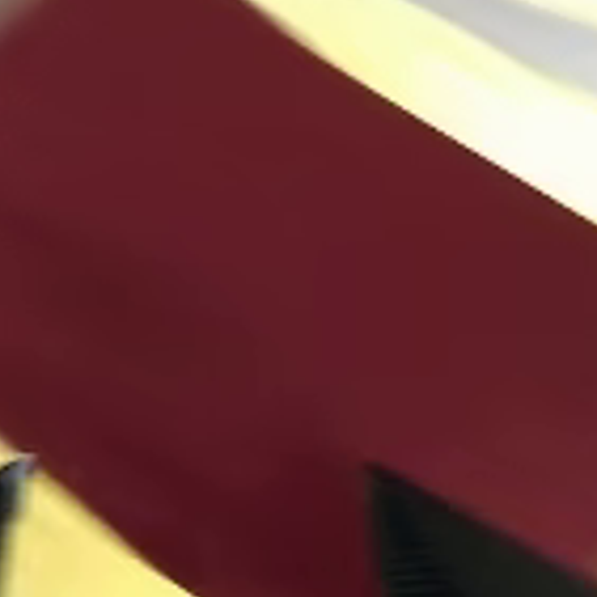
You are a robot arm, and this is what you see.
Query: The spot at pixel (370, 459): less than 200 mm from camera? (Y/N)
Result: N
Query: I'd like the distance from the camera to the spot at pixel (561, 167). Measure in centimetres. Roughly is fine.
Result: 31 cm
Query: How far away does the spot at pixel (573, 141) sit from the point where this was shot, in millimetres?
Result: 314 mm
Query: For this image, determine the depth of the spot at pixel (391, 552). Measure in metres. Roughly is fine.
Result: 0.18 m
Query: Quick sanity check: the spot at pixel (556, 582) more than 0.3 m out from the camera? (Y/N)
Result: N
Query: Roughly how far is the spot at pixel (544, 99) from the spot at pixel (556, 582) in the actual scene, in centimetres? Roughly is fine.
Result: 21 cm
